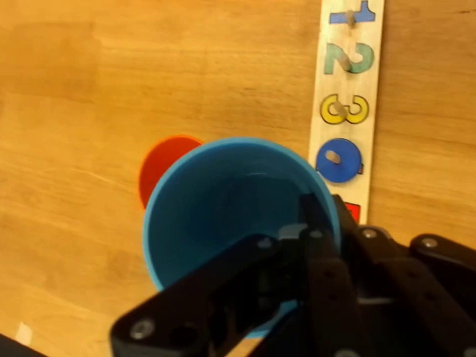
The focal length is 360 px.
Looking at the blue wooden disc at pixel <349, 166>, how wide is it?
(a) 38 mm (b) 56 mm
a
